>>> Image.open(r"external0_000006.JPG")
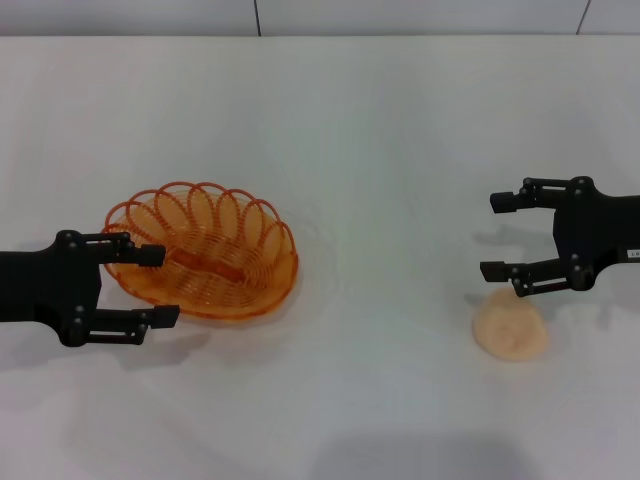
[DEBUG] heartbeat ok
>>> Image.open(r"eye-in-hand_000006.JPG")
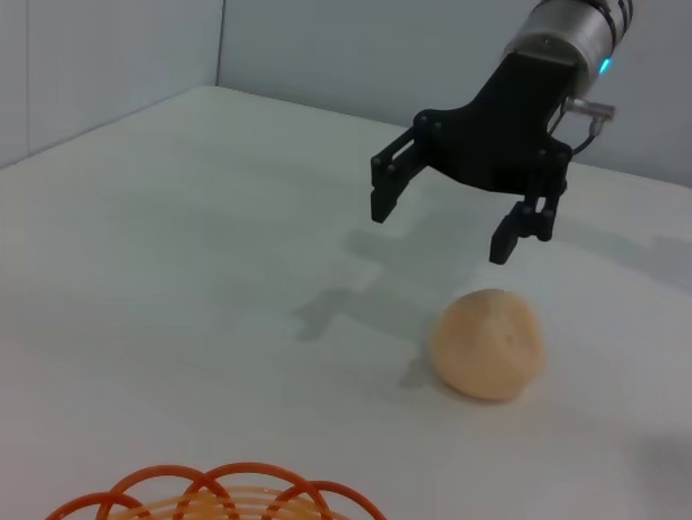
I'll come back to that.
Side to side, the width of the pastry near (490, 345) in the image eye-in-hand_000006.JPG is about 62mm.
